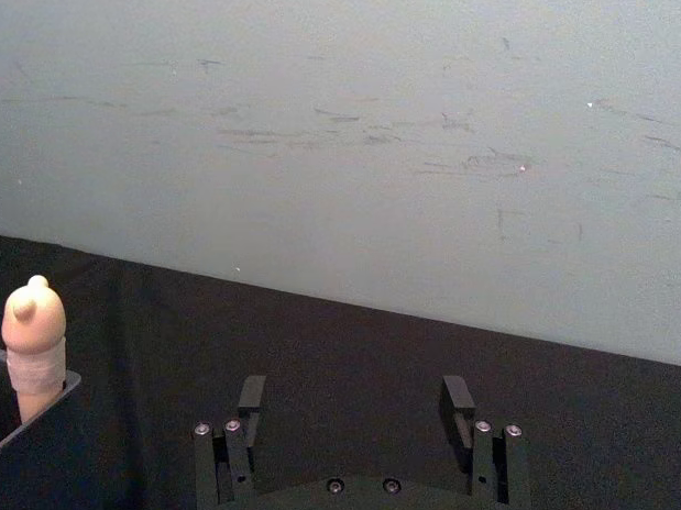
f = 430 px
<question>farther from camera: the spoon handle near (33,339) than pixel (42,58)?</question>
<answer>No</answer>
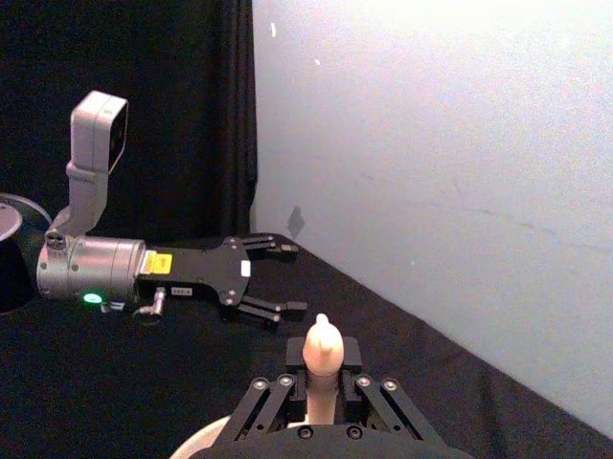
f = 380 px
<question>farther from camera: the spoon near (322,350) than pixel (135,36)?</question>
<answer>No</answer>
